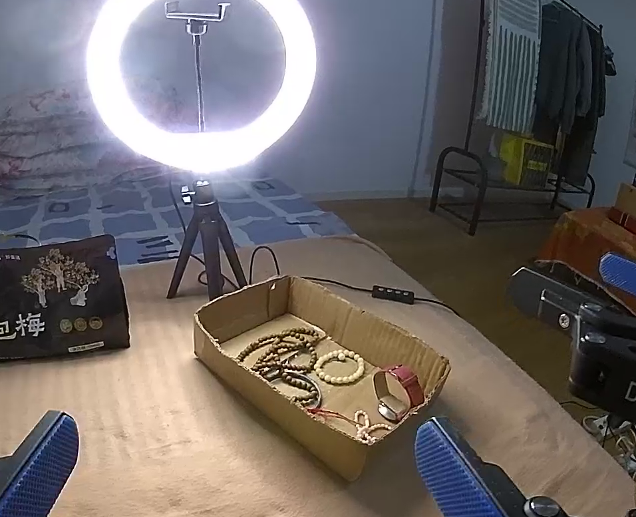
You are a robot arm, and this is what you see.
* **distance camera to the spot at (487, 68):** 175 centimetres
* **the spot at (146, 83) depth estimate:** 41 centimetres
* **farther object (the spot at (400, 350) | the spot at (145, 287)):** the spot at (145, 287)
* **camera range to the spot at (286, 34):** 42 centimetres
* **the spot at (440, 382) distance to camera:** 39 centimetres
